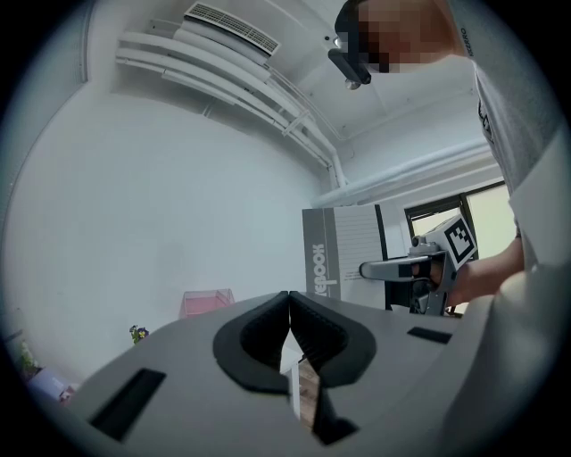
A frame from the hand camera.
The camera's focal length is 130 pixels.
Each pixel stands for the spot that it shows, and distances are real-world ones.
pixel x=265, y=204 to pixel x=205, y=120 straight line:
1.0 m
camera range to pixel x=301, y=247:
1.5 m
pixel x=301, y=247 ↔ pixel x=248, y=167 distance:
1.0 m
